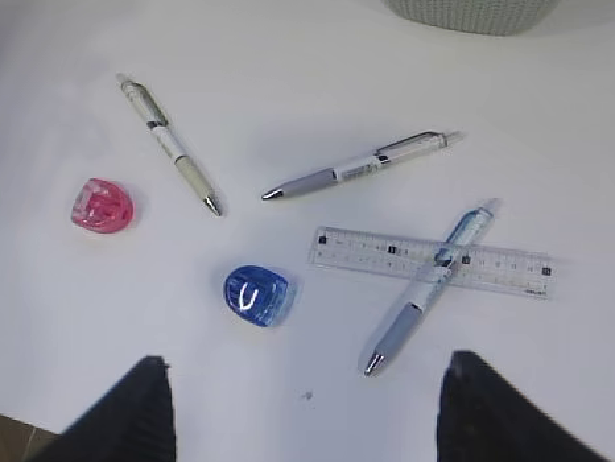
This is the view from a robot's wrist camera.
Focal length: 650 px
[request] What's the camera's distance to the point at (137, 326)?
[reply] I'd estimate 457 mm.
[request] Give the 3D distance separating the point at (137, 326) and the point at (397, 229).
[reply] Around 196 mm.
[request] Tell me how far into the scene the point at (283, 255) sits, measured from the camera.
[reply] Somewhere near 458 mm.
